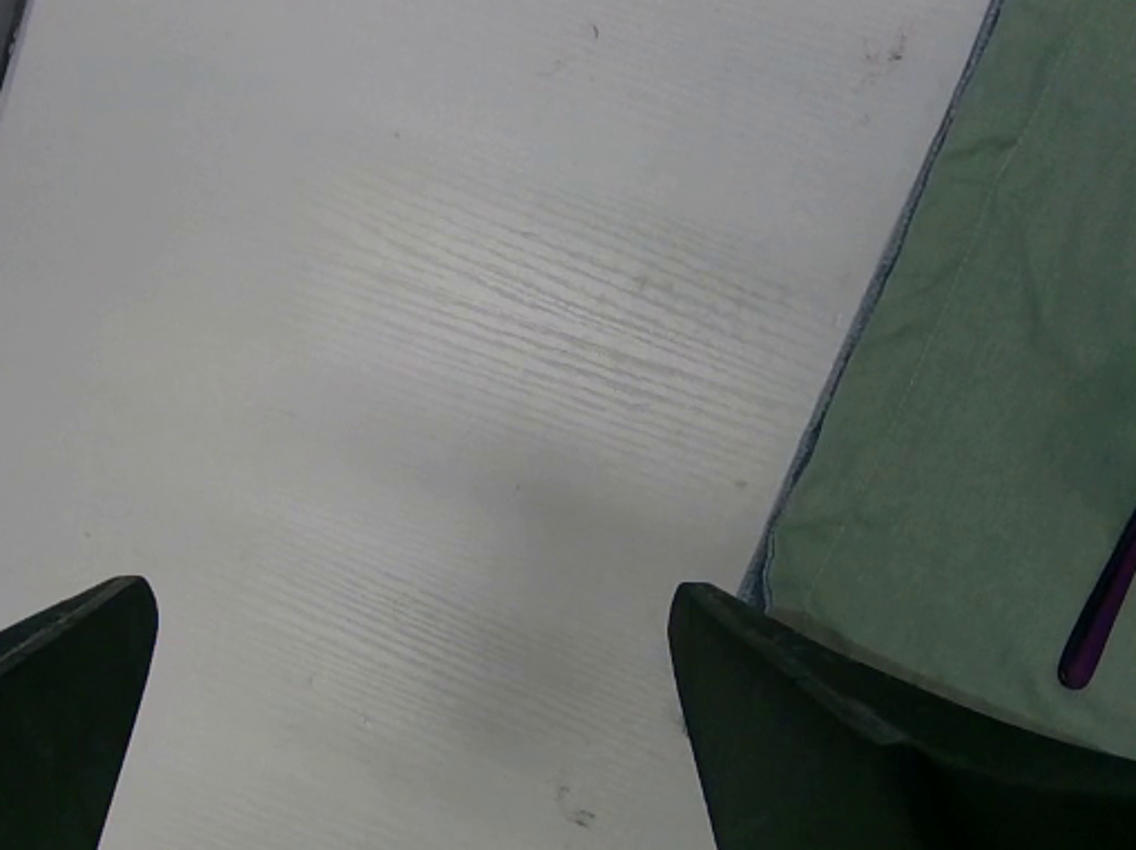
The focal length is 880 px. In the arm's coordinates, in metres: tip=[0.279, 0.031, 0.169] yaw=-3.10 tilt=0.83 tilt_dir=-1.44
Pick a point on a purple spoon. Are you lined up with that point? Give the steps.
Purple spoon: at (1085, 645)
Spot straight below the gripper: (471, 522)
Offset right in the picture ≈ 0.199 m
Offset up in the picture ≈ -0.036 m
Picture right, in the arm's axes = (cos(yaw), sin(yaw)) = (cos(-3.10), sin(-3.10)) = (-0.999, -0.042)
Picture up, in the arm's axes = (-sin(yaw), cos(yaw)) = (0.042, -0.999)
Move = offset right × picture right + offset up × picture up = 0.199 × (-0.999, -0.042) + (-0.036) × (0.042, -0.999) = (-0.200, 0.028) m
Goal = tip + move = (0.279, 0.031) + (-0.200, 0.028) = (0.079, 0.059) m
Length of the move = √((-0.200)² + 0.028²) = 0.202 m
Lined up (within 0.02 m)? 0.202 ≥ 0.02, so no
